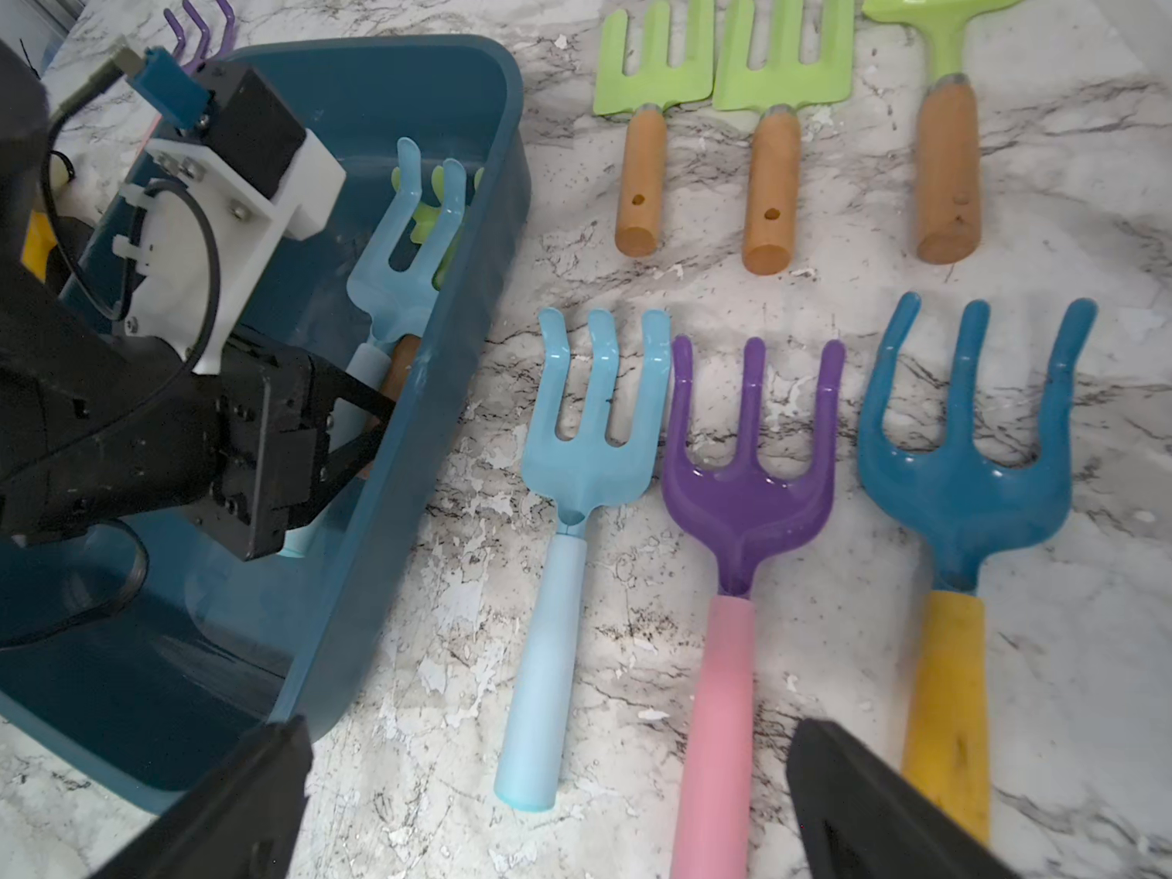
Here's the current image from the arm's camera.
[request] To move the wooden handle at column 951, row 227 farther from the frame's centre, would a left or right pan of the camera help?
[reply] Left.
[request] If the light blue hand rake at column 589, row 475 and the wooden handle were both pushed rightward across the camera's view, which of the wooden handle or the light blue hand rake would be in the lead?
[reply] The wooden handle.
